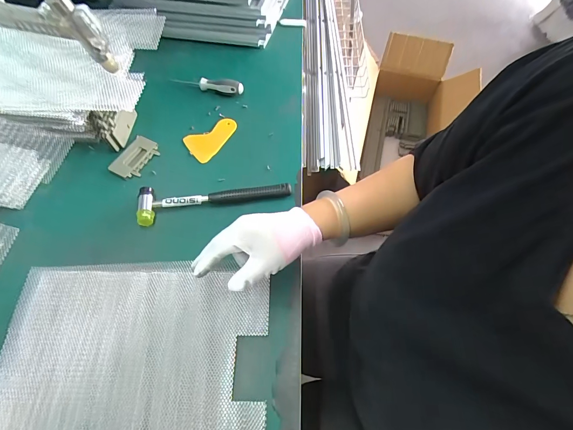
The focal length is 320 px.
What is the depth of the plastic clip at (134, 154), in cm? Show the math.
Edges: (152, 141), (119, 176)
Actual span ≈ 8.7 cm
Span in the image = √((152 − 119)² + (176 − 141)²) = 48 px
Distance = focal length × actual span / span in the image = 320 × 8.7 / 48 = 58.0 cm
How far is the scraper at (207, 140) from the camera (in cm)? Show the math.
Edges: (186, 147), (237, 123)
Actual span ≈ 10.4 cm
Span in the image = √((237 − 186)² + (147 − 123)²) = 56 px
Distance = focal length × actual span / span in the image = 320 × 10.4 / 56 = 59.4 cm
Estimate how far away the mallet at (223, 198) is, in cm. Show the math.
Edges: (137, 197), (292, 193)
Actual span ≈ 25.2 cm
Span in the image = √((292 − 137)² + (197 − 193)²) = 155 px
Distance = focal length × actual span / span in the image = 320 × 25.2 / 155 = 52.0 cm
